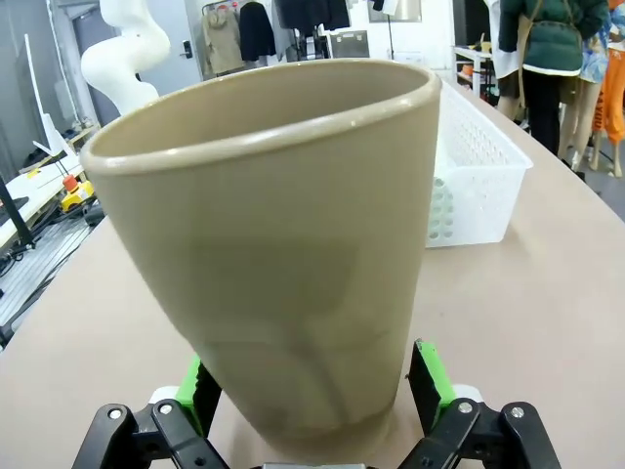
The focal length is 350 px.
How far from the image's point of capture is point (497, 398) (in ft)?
0.53

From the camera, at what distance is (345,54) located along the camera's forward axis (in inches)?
139.37

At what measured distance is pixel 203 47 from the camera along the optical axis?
11.261ft

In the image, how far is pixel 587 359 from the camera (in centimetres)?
16.2

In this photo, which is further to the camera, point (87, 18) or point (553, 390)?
point (87, 18)

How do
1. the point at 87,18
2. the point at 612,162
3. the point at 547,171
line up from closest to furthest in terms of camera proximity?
1. the point at 547,171
2. the point at 612,162
3. the point at 87,18

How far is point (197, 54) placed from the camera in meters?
3.39

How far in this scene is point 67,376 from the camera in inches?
8.09

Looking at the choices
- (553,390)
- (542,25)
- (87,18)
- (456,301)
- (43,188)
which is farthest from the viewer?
(87,18)

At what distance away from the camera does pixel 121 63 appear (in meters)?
0.64

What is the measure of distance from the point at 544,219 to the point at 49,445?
1.413 ft

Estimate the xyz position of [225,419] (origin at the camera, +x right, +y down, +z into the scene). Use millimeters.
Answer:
(-49, 95, 176)

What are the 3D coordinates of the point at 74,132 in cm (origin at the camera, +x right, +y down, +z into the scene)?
(-225.5, -108.7, 269.1)

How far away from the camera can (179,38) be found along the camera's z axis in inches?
127.53

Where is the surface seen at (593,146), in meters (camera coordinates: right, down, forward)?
(2.273, -0.825, 2.155)

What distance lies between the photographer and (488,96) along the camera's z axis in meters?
2.48

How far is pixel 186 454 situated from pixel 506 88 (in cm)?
241.1

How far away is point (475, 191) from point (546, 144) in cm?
186.9

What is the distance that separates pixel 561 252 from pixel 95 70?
2.842ft

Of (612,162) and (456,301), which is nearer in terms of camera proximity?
(456,301)

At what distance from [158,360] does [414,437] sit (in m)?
0.17

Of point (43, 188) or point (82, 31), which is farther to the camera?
point (82, 31)

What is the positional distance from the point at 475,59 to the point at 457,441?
3.10 meters
